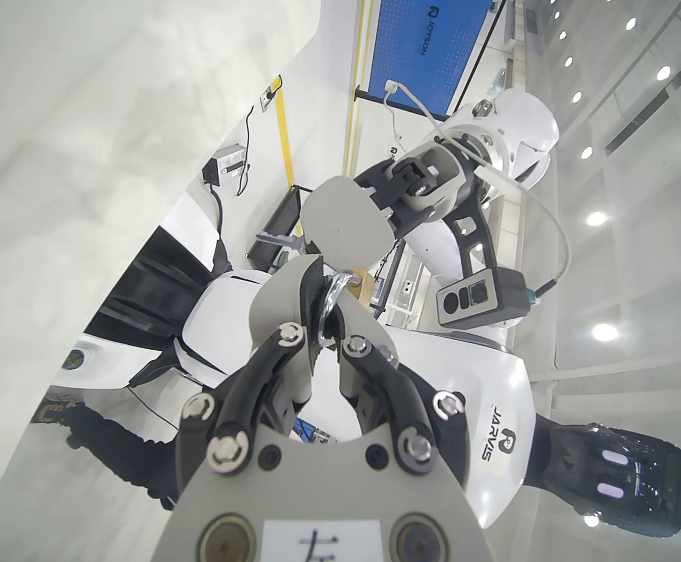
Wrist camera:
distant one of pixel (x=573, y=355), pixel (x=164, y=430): pixel (x=573, y=355)
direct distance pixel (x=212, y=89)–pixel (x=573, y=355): 26 feet
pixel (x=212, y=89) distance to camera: 1 foot
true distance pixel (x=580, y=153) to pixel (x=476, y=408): 32 feet
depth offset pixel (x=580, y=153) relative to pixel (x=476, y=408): 20 feet
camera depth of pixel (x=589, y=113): 19 feet
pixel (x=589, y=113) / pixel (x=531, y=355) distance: 21 feet
